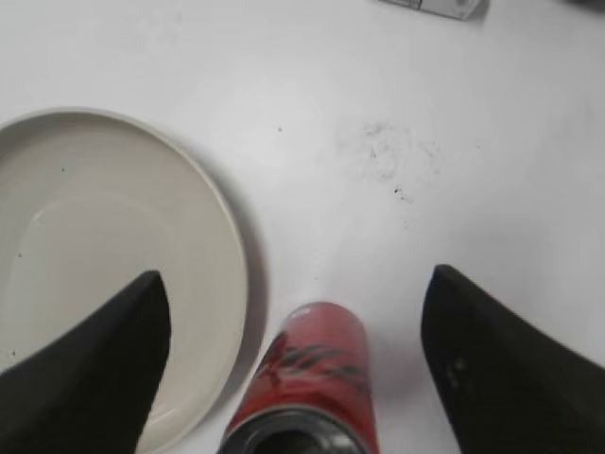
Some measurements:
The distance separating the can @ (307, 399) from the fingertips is 49 mm.
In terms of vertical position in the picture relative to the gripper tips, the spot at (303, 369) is further down.
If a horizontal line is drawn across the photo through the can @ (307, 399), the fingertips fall above it.
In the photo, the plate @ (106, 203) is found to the left of the gripper.
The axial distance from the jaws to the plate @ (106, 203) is 154 mm.
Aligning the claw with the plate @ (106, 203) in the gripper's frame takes 111 mm left and 37 mm down.
